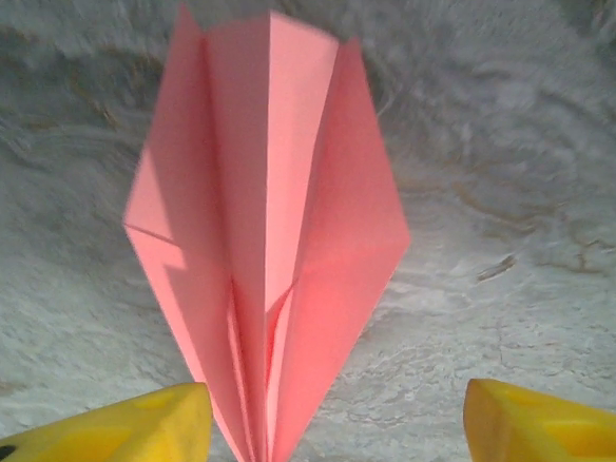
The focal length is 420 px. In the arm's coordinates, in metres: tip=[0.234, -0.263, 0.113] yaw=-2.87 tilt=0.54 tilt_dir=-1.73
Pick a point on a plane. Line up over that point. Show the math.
Plane: pixel (267, 249)
Where the gripper would land: (287, 337)
Gap right in the picture ~ -0.009 m
Gap up in the picture ~ 0.037 m
Picture right, in the arm's axes = (cos(yaw), sin(yaw)) = (cos(-2.87), sin(-2.87)) = (-0.963, -0.268)
Picture up, in the arm's axes = (-sin(yaw), cos(yaw)) = (0.268, -0.963)
Move = gap right * picture right + gap up * picture up = -0.009 * (-0.963, -0.268) + 0.037 * (0.268, -0.963) = (0.019, -0.033) m
New position = tip + move = (0.234, -0.263) + (0.019, -0.033) = (0.253, -0.296) m
Distance to move = sqrt(0.019**2 + (-0.033)**2) = 0.038 m
Lined up already (within 0.02 m)? 0.038 >= 0.02, so no
